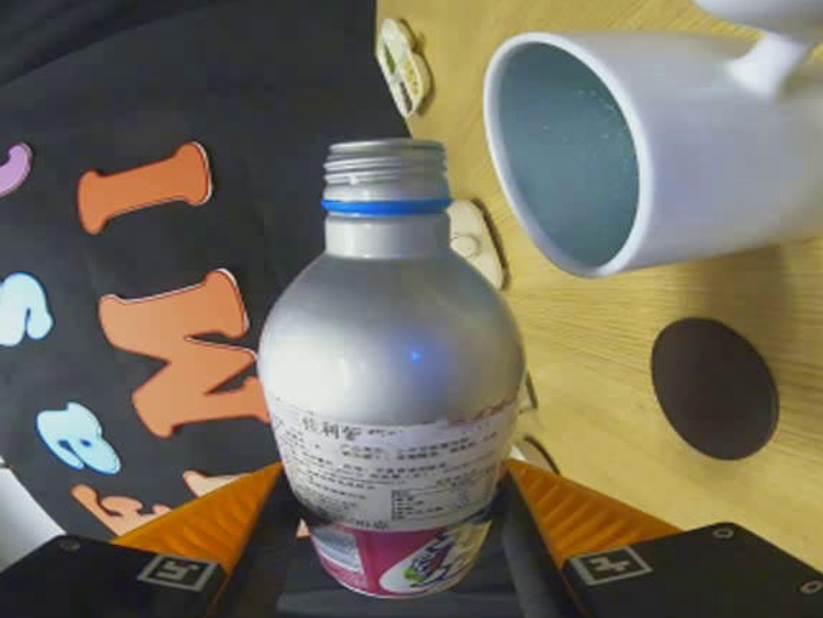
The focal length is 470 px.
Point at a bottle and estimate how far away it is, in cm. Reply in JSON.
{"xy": [389, 341], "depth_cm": 9.2}
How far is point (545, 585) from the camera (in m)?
0.073
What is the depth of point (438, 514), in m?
0.106
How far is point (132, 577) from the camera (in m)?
0.066
